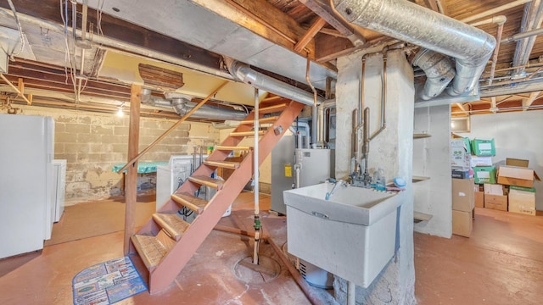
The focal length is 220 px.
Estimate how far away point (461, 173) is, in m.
3.299
